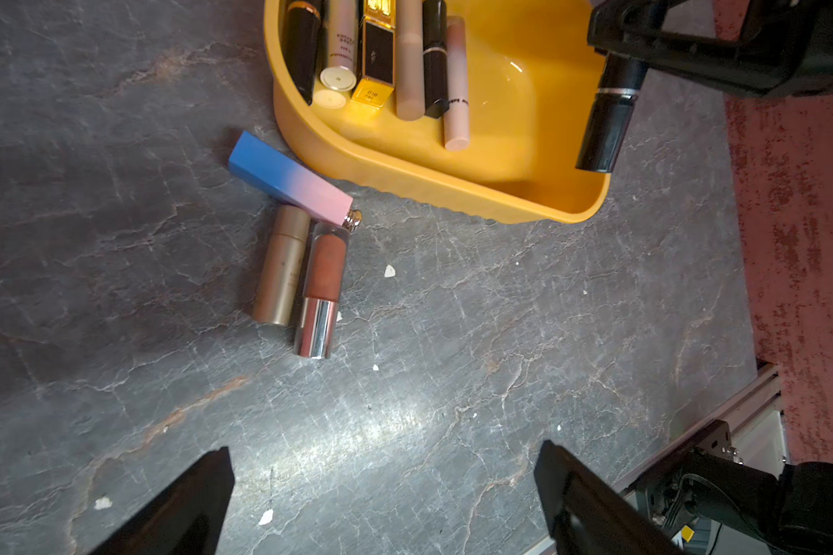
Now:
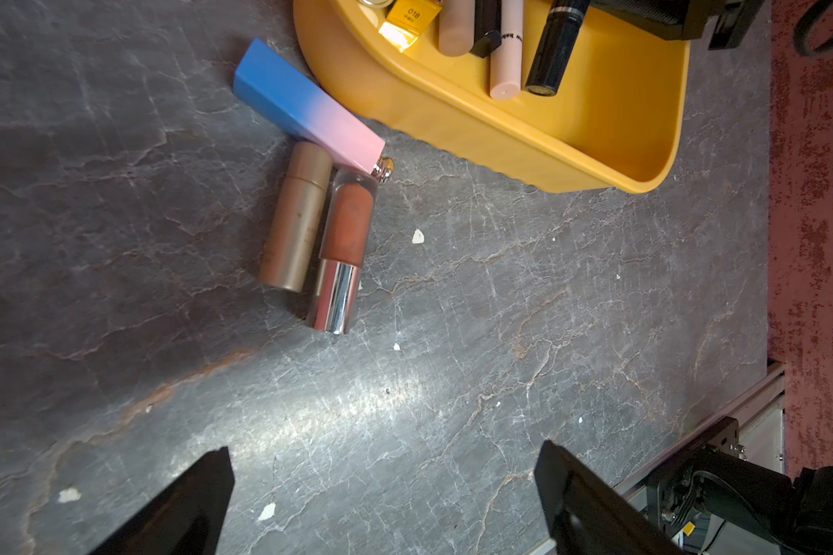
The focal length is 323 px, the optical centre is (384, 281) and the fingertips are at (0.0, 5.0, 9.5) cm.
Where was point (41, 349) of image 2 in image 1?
[82, 384]
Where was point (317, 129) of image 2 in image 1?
[295, 195]
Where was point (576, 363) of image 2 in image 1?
[550, 374]
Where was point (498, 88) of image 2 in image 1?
[451, 142]
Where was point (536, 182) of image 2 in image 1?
[493, 217]
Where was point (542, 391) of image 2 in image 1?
[517, 401]
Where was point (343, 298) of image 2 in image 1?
[323, 329]
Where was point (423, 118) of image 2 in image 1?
[382, 178]
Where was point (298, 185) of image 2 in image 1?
[282, 239]
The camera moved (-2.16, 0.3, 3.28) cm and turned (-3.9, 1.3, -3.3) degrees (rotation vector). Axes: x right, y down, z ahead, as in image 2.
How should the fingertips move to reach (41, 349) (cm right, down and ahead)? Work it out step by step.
Match in image 1: (82, 384)
Lens distortion: small
Corrected for the turn = (82, 384) rotated by (3.9, -1.3, 3.3) degrees = (69, 345)
Parallax in x = 69 − 41 = 28 px
Pixels from centre = 69 − 384 = -315 px
Depth = (focal length × move right − pixels from centre × move ahead) / parallax = (323 × (-2.16) − (-315) × 3.28) / 28 = (-697.68 − (-1033.2)) / 28 = 335.52 / 28 = 12.0 cm
Right of the camera = (x − centre x) × depth / focal length = (41 − 384) × 12.0 / 323 = -12.7 cm
Down from the camera = (y − centre y) × depth / focal length = (349 − 281) × 12.0 / 323 = 2.5 cm
Offset = (right, down, depth) − fingertips = (-12.7, 2.5, 12.0) − (0.0, 5.0, 9.5) = (-12.7, -2.5, 2.5) cm
If I closed now, would that point be between the fingertips? no
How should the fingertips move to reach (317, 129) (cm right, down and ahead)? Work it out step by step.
Match in image 1: (295, 195)
Lens distortion: small, but non-square pixels can throw off triangulation
Depth by eye ≈ 14.9 cm
Right of the camera ≈ -3.1 cm
Down from the camera ≈ -6.6 cm
Offset = (right, down, depth) − fingertips = (-3.1, -6.6, 14.9) − (0.0, 5.0, 9.5) = (-3.1, -11.6, 5.4) cm
If I closed now, would that point be between the fingertips? no
